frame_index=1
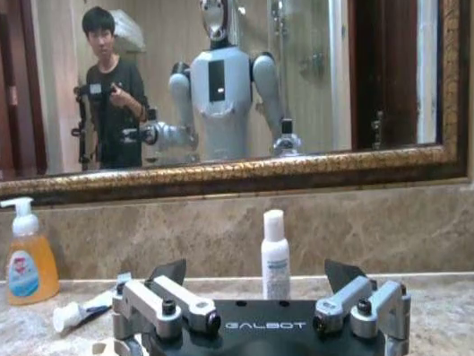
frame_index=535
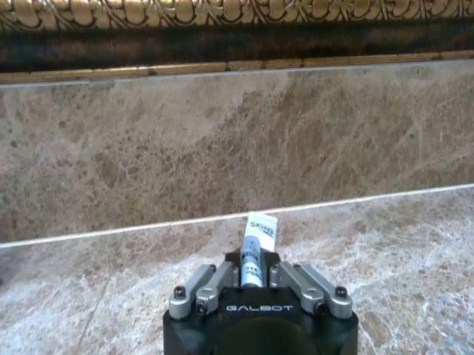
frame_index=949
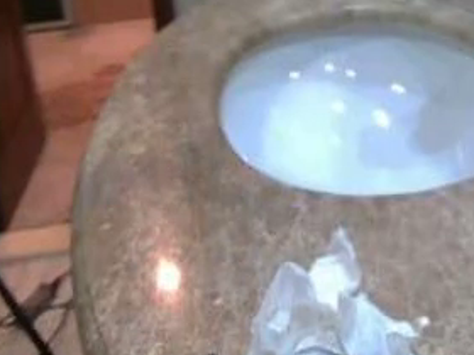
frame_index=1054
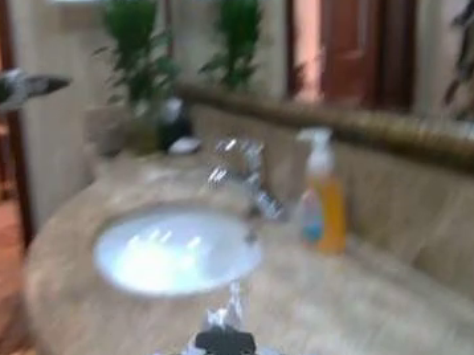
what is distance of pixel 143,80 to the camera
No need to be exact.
Around 1.54 m.
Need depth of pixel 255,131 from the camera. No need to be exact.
About 1.16 m from the camera.
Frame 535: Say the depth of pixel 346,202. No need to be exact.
That's 0.30 m.
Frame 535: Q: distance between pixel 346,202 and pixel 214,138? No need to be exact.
Just about 0.18 m.
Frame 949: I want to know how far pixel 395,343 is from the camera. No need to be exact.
About 0.28 m from the camera.
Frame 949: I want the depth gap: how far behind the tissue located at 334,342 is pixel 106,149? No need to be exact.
Roughly 0.27 m farther from the camera.
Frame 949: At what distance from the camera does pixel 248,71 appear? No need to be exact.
Somewhere near 0.71 m.
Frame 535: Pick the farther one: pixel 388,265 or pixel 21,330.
I think pixel 388,265.
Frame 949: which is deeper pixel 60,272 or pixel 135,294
That would be pixel 60,272.
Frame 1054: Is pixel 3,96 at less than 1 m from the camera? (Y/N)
Y
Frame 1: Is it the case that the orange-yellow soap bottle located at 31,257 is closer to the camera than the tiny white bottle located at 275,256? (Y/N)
N
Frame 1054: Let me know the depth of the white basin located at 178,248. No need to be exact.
It's 0.87 m away.
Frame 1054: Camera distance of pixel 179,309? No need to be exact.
Roughly 0.62 m.
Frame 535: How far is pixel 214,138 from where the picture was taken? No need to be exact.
The depth is 0.25 m.
